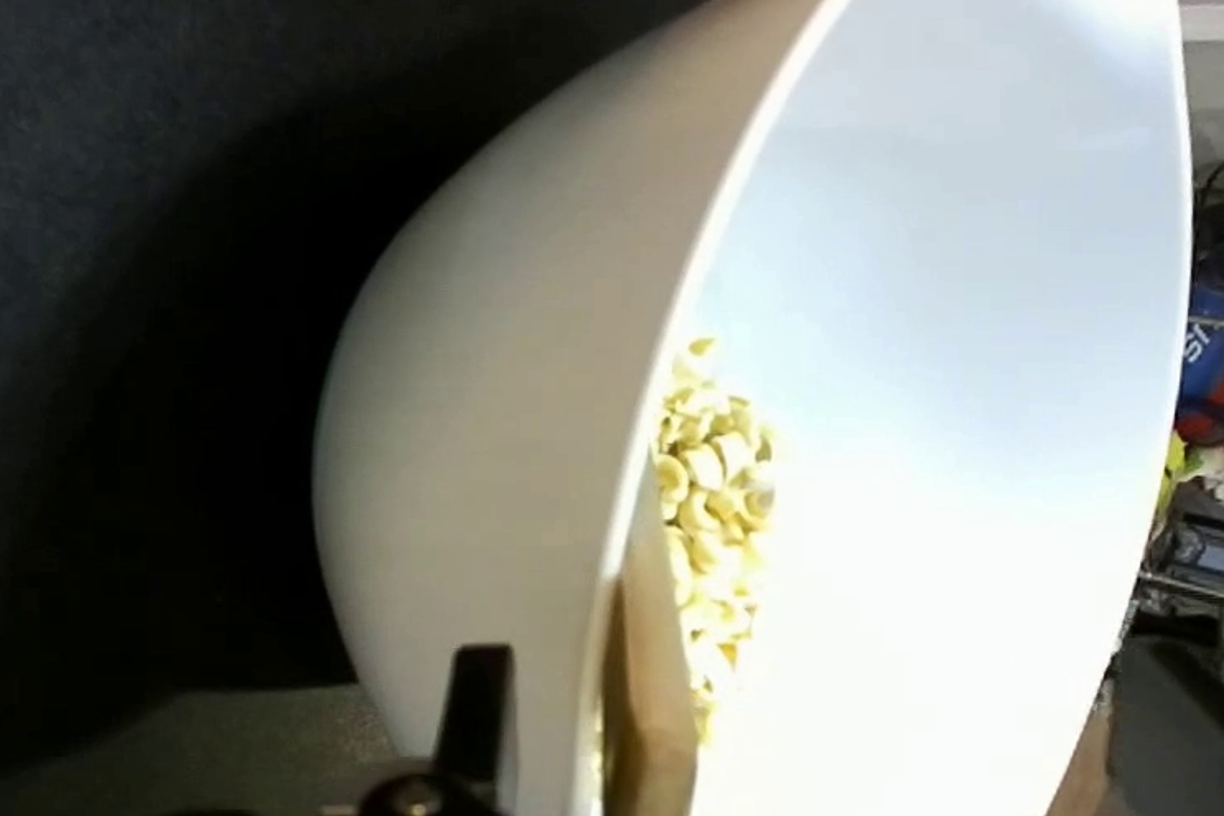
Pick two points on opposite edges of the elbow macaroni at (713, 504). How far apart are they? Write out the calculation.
Actual size ≈ 12.0 cm
Opposite edges: (709, 338), (719, 696)
Size in the image = √((719 − 709)² + (696 − 338)²) = 358 px
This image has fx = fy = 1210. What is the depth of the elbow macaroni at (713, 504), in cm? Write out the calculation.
Distance from the camera = focal length × actual size ÷ size in the image = 1210 × 12.0 ÷ 358 = 40.6 cm
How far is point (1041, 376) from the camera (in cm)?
38.0
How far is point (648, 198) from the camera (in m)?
0.190
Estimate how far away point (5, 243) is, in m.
0.254
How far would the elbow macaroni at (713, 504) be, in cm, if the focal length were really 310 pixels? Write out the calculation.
Distance from the camera = focal length × actual size ÷ size in the image = 310 × 12.0 ÷ 358 = 10.4 cm
